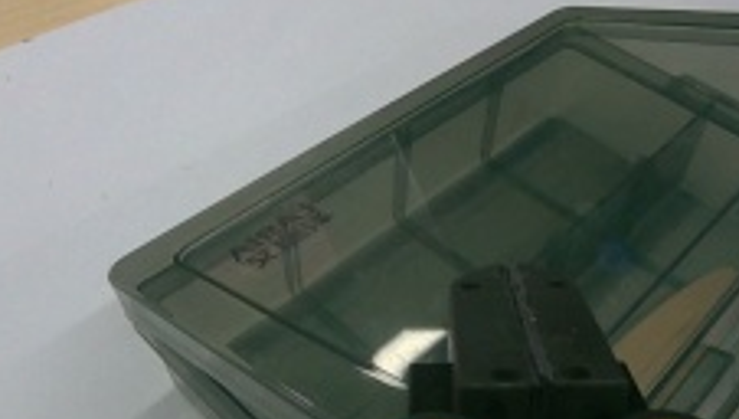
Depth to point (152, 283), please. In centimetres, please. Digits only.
18.8

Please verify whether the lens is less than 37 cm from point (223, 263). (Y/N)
Y

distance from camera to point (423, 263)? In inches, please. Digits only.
9.5

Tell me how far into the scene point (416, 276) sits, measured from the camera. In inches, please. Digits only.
9.4

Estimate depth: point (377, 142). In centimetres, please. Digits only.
23.3

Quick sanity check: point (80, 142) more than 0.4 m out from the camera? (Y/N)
N

